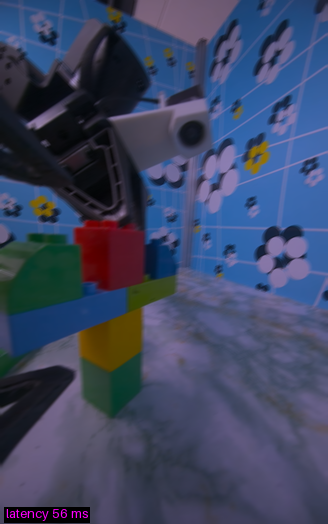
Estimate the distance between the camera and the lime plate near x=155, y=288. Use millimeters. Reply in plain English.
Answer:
It's roughly 148 mm from the lens.
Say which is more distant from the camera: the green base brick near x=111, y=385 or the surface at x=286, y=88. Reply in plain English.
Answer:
Farther: the surface at x=286, y=88
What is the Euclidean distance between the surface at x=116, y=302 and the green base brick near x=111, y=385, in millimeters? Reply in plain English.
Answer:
About 58 mm.
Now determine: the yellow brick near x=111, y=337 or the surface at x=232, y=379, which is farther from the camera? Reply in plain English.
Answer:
The surface at x=232, y=379 lies farther out.
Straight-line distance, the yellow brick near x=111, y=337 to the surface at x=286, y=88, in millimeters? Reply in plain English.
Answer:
~738 mm
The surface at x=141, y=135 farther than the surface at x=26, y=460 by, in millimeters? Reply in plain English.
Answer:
My estimate is 61 mm.
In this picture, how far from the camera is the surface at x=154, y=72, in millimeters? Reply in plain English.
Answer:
About 719 mm.
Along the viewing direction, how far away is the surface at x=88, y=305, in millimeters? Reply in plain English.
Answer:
Its depth is about 99 mm.
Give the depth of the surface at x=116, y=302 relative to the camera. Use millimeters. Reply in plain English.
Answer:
Close to 115 mm.
